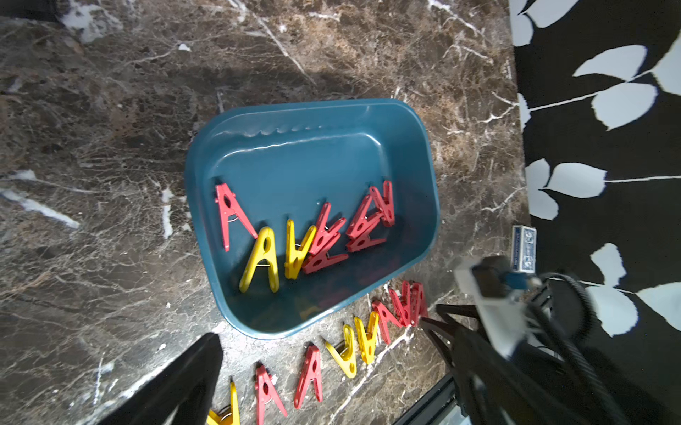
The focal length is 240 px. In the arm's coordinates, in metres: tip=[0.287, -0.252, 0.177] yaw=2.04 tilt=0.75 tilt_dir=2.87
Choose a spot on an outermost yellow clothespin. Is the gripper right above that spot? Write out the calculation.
Outermost yellow clothespin: pixel (263, 251)
Spot straight below the gripper: (250, 274)
Offset right in the image ≈ 0.012 m
Offset up in the image ≈ 0.019 m
Image right, in the arm's axes = (cos(yaw), sin(yaw)) = (cos(2.04), sin(2.04)) = (-0.452, 0.892)
Image up, in the arm's axes = (-sin(yaw), cos(yaw)) = (-0.892, -0.452)
Move = offset right * image right + offset up * image up = 0.012 * (-0.452, 0.892) + 0.019 * (-0.892, -0.452) = (-0.022, 0.002) m
Target = tip + move = (0.287, -0.252) + (-0.022, 0.002) = (0.265, -0.250) m
Length of the move = sqrt((-0.022)^2 + 0.002^2) = 0.022 m
Lined up (within 0.02 m)? 0.022 >= 0.02, so no
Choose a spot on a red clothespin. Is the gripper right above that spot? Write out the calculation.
Red clothespin: pixel (225, 199)
Spot straight below the gripper: (250, 274)
Offset right in the image ≈ -0.022 m
Offset up in the image ≈ 0.064 m
Image right, in the arm's axes = (cos(yaw), sin(yaw)) = (cos(2.04), sin(2.04)) = (-0.452, 0.892)
Image up, in the arm's axes = (-sin(yaw), cos(yaw)) = (-0.892, -0.452)
Move = offset right * image right + offset up * image up = -0.022 * (-0.452, 0.892) + 0.064 * (-0.892, -0.452) = (-0.047, -0.049) m
Target = tip + move = (0.287, -0.252) + (-0.047, -0.049) = (0.240, -0.301) m
Length of the move = sqrt((-0.047)^2 + (-0.049)^2) = 0.068 m
Lined up (within 0.02 m)? 0.068 >= 0.02, so no
